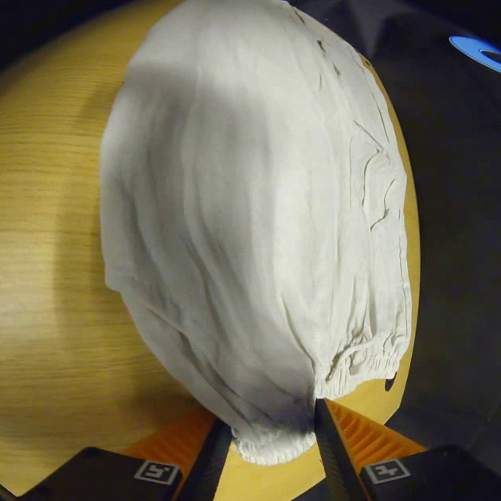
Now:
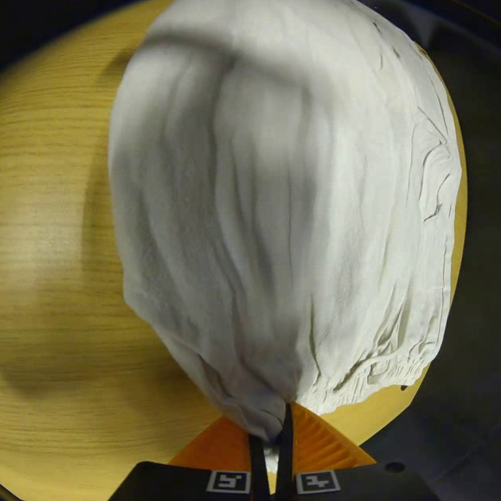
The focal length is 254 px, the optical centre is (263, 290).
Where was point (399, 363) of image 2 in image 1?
[376, 356]
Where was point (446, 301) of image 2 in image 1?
[408, 296]
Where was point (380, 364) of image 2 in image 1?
[357, 354]
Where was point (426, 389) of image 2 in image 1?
[411, 387]
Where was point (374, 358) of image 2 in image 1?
[351, 348]
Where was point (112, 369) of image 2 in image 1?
[103, 365]
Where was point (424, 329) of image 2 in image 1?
[393, 323]
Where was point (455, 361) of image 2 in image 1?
[433, 355]
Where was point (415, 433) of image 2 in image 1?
[411, 432]
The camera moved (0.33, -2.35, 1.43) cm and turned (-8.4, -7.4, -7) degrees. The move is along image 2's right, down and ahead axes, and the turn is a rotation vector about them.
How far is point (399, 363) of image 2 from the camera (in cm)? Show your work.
In image 1: (376, 356)
Lens distortion: too large to triangulate
Estimated depth ≈ 22.4 cm
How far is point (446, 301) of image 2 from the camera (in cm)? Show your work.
In image 1: (408, 296)
Lens distortion: too large to triangulate
Estimated depth ≈ 27.0 cm
